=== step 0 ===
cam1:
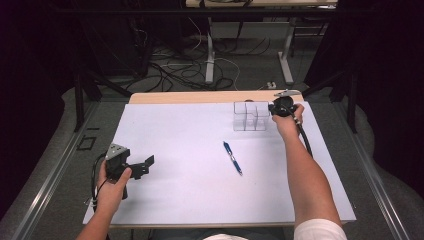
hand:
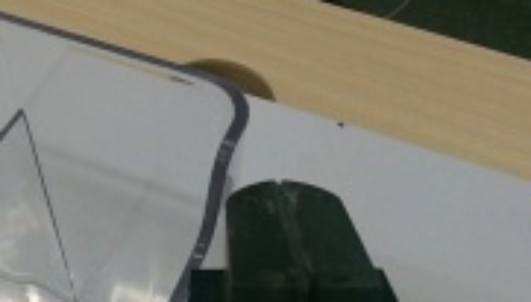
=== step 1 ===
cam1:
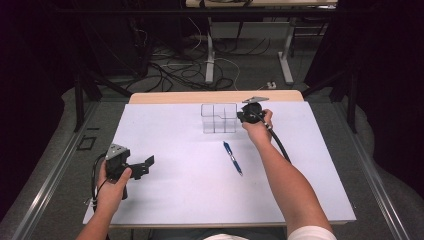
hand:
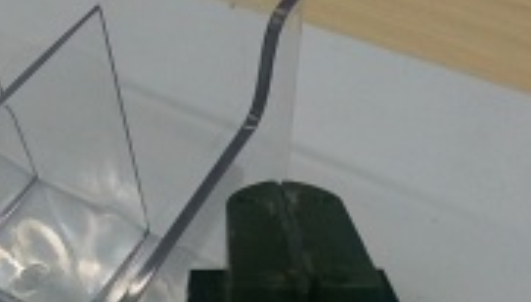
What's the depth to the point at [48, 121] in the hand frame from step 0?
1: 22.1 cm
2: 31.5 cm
1
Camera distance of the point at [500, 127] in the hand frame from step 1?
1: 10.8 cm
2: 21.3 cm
2
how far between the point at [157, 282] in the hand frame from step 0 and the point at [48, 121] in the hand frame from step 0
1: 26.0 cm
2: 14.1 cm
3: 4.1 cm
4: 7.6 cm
4
